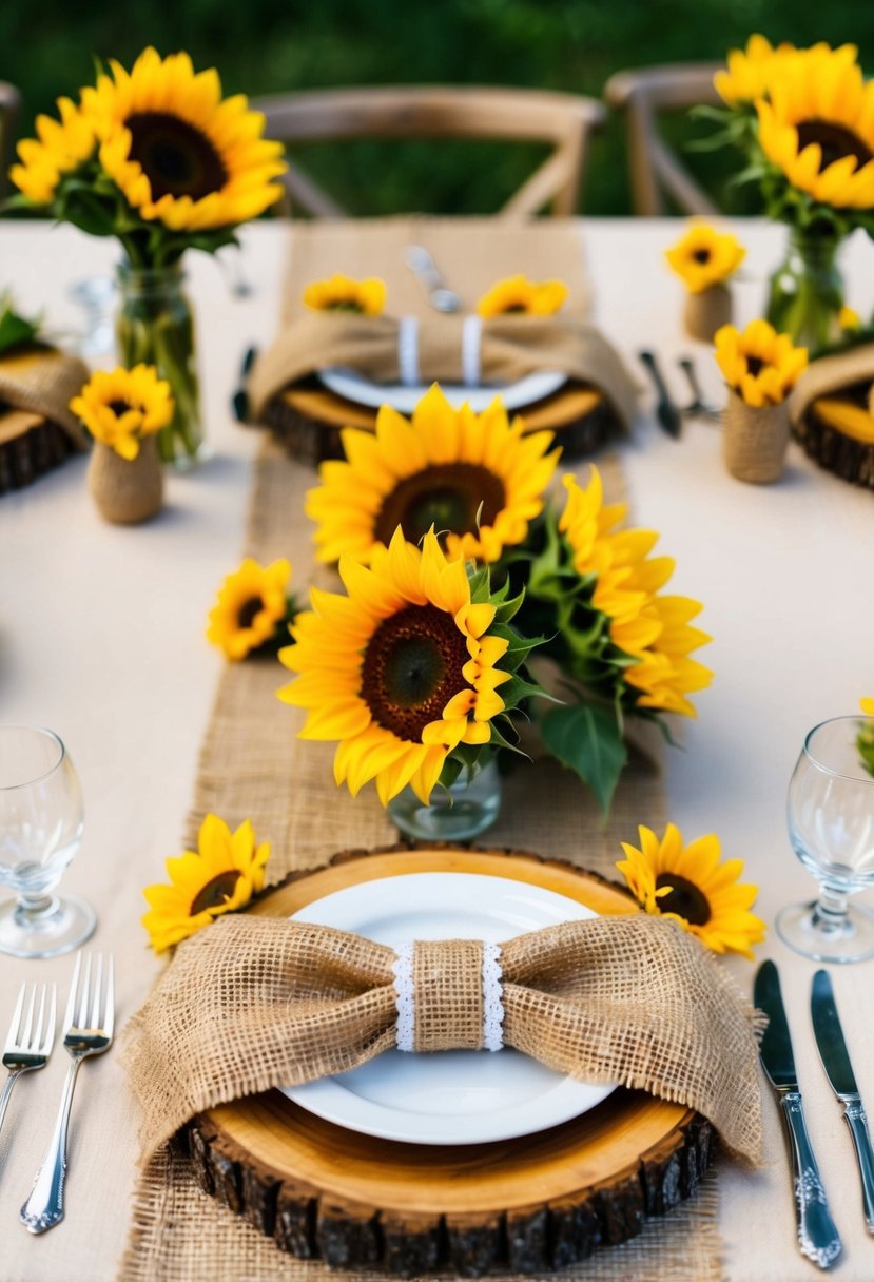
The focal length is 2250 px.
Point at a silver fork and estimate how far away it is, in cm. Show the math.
Location: (78, 1048)
Edges: (37, 1232), (101, 953)
Apparent span = √((101 - 37)² + (1232 - 953)²) = 286 px
Physical span ≈ 17.1 cm
Depth = focal length × physical span / apparent span = 2250 × 17.1 / 286 = 134.5 cm
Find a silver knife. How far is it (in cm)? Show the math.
Location: (795, 1126)
Edges: (761, 965), (826, 1267)
Apparent span = √((826 - 761)² + (1267 - 965)²) = 309 px
Physical span ≈ 18.4 cm
Depth = focal length × physical span / apparent span = 2250 × 18.4 / 309 = 134.0 cm
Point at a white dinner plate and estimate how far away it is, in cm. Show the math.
Location: (445, 1075)
Edges: (438, 873), (455, 1143)
Apparent span = √((455 - 438)² + (1143 - 873)²) = 271 px
Physical span ≈ 16.0 cm
Depth = focal length × physical span / apparent span = 2250 × 16.0 / 271 = 132.8 cm
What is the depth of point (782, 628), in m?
1.83
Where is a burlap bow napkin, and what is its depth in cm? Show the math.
Location: (355, 1002)
Edges: (135, 1016), (750, 1016)
Apparent span = 750 - 135 = 615 px
Physical span ≈ 36.4 cm
Depth = focal length × physical span / apparent span = 2250 × 36.4 / 615 = 133.2 cm
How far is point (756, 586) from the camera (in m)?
1.89
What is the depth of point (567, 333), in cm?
208.8
